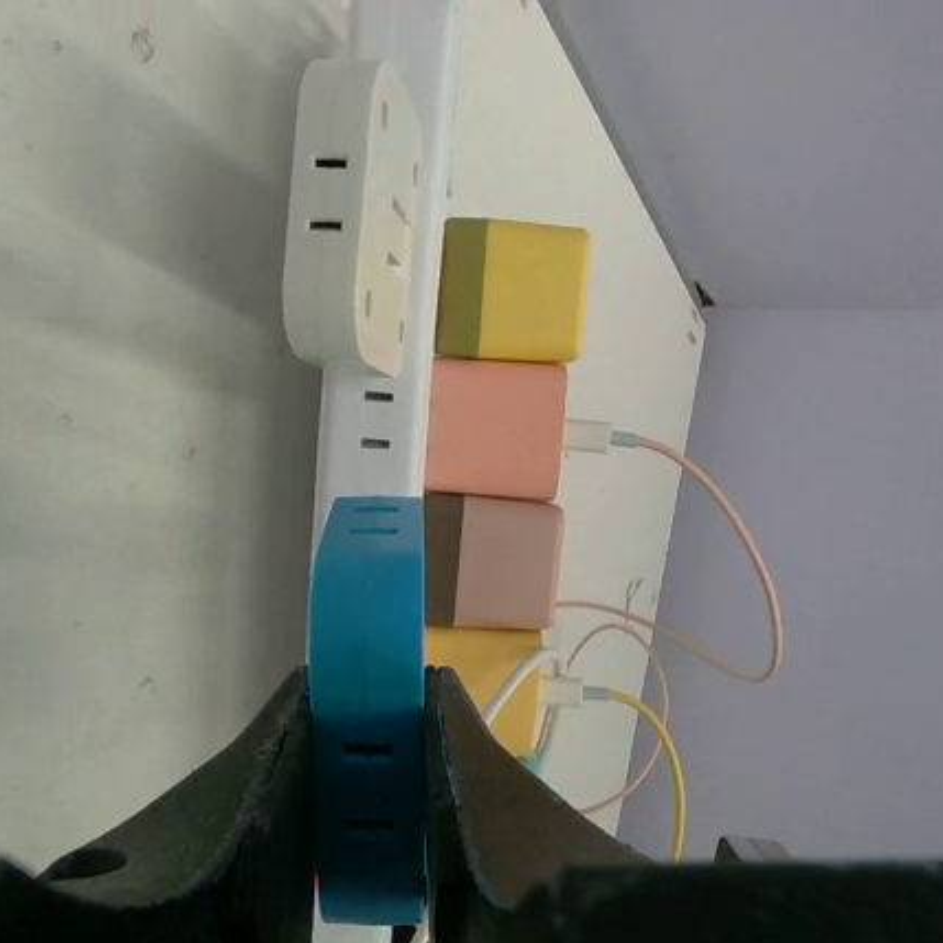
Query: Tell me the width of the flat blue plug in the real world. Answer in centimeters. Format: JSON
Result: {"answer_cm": 1.6}
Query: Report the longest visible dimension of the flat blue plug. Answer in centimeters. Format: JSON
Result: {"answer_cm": 6.8}
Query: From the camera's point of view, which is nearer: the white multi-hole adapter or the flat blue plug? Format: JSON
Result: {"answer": "flat blue plug"}
